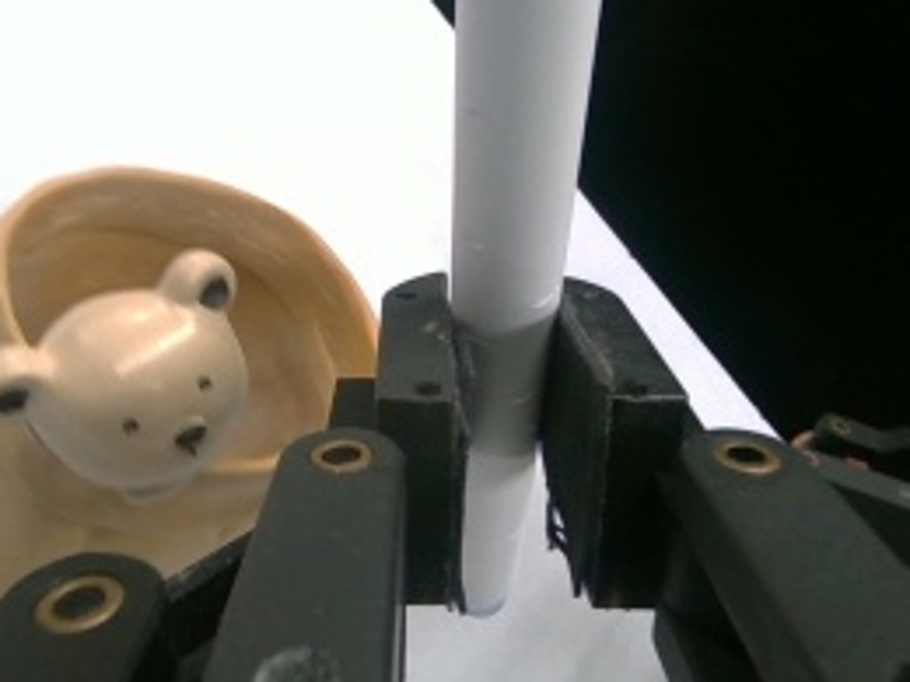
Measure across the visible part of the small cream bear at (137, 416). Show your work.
Actual size ≈ 2.7 cm
Edge pixels: (84, 303), (170, 487)
Size in the image = √((170 − 84)² + (487 − 303)²) = 203 px
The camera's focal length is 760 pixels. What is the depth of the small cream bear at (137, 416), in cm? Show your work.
Distance = focal length × actual size ÷ size in the image = 760 × 2.7 ÷ 203 = 10.1 cm
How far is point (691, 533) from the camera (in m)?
0.067
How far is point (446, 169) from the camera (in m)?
0.397
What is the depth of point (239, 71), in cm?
33.1
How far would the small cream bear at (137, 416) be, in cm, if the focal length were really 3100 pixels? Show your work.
Distance = focal length × actual size ÷ size in the image = 3100 × 2.7 ÷ 203 = 41.2 cm
